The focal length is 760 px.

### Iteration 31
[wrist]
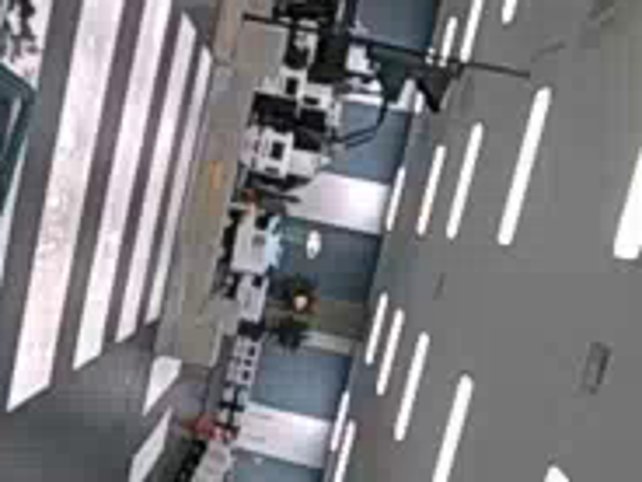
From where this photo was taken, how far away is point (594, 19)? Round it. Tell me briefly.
The camera depth at point (594, 19) is 5.8 metres.

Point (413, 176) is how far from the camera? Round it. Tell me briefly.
The camera is separated from point (413, 176) by 13.5 metres.

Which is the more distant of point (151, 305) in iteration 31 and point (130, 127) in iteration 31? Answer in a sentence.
Out of point (151, 305) in iteration 31 and point (130, 127) in iteration 31, the one further from the camera is point (151, 305) in iteration 31.


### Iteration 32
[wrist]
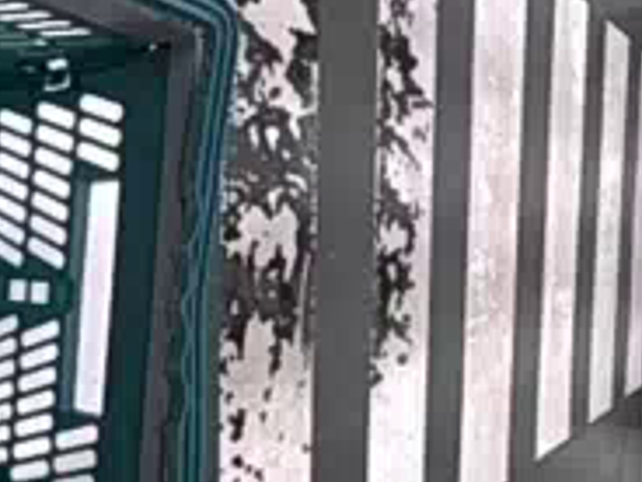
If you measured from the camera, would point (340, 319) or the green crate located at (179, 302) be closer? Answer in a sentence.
Of point (340, 319) and the green crate located at (179, 302), the lower depth value goes to the green crate located at (179, 302).

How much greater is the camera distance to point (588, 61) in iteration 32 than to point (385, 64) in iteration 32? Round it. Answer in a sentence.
The range offset of point (588, 61) in iteration 32 beyond point (385, 64) in iteration 32 is 1.9 metres.

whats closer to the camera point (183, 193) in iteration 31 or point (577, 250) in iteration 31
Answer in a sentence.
When point (183, 193) in iteration 31 and point (577, 250) in iteration 31 are compared by distance to the camera, the closer is point (577, 250) in iteration 31.

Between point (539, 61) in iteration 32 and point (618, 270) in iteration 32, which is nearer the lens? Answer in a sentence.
In the depth comparison of point (618, 270) in iteration 32 and point (539, 61) in iteration 32, the closer one is point (539, 61) in iteration 32.

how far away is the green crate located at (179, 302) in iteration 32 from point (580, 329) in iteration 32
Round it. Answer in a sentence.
The Euclidean distance from point (580, 329) in iteration 32 to the green crate located at (179, 302) in iteration 32 measures 4.4 metres.

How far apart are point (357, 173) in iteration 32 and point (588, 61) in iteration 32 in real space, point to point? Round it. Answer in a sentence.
The distance separating point (357, 173) in iteration 32 and point (588, 61) in iteration 32 is roughly 2.5 metres.

